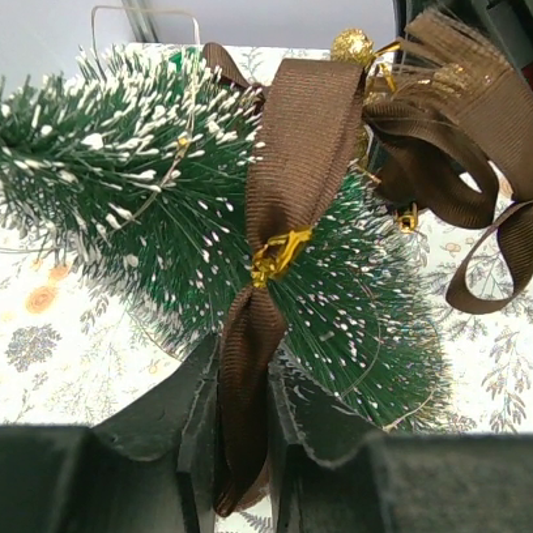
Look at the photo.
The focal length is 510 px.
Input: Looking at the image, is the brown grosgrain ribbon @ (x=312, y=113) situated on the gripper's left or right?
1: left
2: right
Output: 2
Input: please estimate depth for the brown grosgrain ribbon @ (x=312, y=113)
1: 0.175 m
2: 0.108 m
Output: 2
